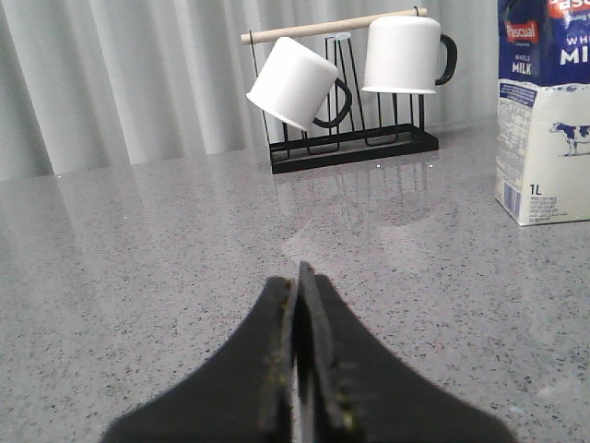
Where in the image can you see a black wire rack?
(350, 148)

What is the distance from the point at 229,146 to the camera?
2.596 feet

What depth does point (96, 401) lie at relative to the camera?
241 millimetres

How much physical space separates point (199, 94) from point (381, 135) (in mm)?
307

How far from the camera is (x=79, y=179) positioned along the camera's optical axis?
74.2 cm

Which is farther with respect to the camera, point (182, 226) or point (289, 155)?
point (289, 155)

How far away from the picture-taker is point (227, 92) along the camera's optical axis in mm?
767

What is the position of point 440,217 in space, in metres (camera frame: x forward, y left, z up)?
(0.405, -0.129, -0.015)

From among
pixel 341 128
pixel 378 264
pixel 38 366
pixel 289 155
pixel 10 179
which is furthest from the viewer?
pixel 10 179

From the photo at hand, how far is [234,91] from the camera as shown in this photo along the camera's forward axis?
772 mm

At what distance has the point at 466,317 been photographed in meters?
0.264

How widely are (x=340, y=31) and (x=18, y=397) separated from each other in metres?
0.553

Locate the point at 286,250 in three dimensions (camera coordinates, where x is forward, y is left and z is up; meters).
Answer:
(0.382, 0.008, -0.042)

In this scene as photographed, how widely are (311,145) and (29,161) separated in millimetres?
496

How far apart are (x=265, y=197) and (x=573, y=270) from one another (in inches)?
12.39

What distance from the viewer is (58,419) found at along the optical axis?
0.760 ft

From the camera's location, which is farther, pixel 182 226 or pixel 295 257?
pixel 182 226

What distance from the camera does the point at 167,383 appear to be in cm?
24.6
